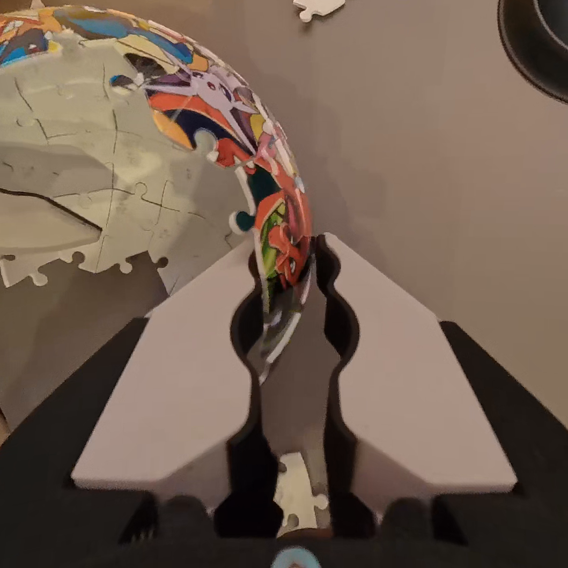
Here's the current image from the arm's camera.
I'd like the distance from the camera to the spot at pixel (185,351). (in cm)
8.7

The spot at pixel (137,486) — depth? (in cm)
6.4

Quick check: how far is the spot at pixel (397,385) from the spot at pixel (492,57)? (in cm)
16.3

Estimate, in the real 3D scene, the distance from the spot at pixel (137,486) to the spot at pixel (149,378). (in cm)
2.1

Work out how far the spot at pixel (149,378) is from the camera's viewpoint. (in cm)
8.1

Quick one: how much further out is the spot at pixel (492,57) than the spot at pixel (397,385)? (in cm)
9.7

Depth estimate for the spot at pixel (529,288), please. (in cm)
16.6

